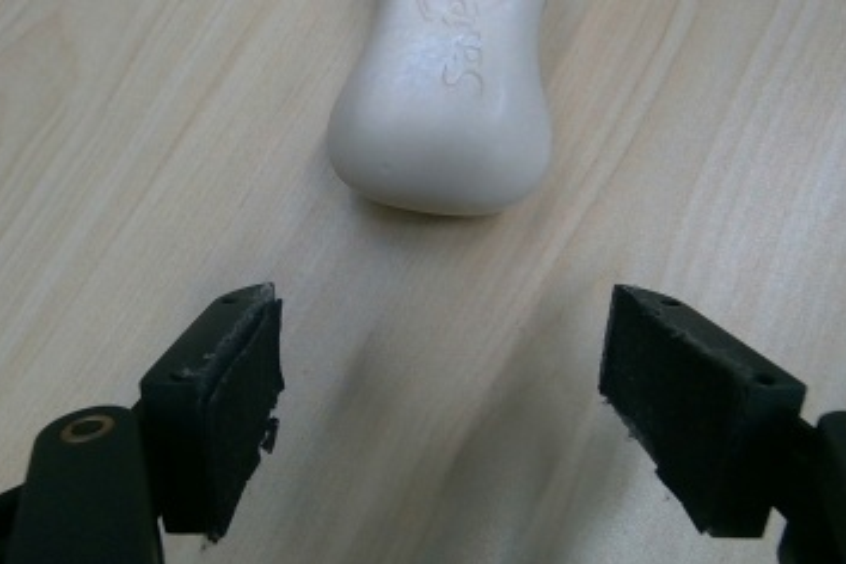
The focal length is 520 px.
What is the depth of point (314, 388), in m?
0.129
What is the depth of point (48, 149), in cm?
15.3
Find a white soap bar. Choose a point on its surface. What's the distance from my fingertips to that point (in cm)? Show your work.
Where the fingertips would meet: at (441, 321), depth: about 11.4 cm
White soap bar: at (440, 101), depth: about 10.8 cm
Ahead = object depth - fingertip depth = 10.8 - 11.4 = -0.6 cm
Right of the fingertips: about 0.0 cm
Down from the fingertips: about -4.6 cm
Straight-line distance = sqrt(ahead^2 + right^2 + down^2) = sqrt((-0.6)^2 + 0.0^2 + (-4.6)^2) = 4.6 cm
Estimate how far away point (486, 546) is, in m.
0.118
